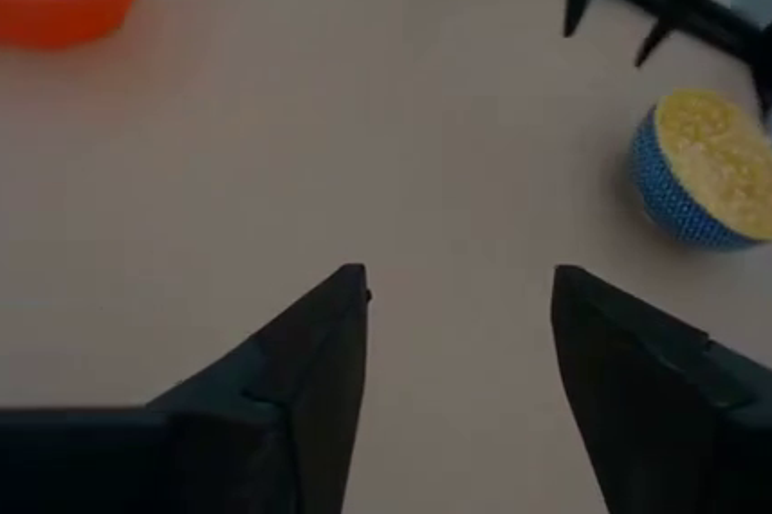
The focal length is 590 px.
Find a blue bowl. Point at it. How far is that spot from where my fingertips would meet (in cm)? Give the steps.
Where the fingertips would meet: at (471, 297), depth ≈ 11.0 cm
Blue bowl: at (675, 210), depth ≈ 37.8 cm
Forward = object depth - fingertip depth = 37.8 - 11.0 = 26.8 cm
Right of the fingertips ≈ 15.8 cm
Down from the fingertips ≈ -0.9 cm
Straight-line distance = √(forward² + right² + down²) = √(26.8² + 15.8² + (-0.9)²) = 31.1 cm
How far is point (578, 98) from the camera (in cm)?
46.7
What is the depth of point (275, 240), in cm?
29.7
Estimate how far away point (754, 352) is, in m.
0.396
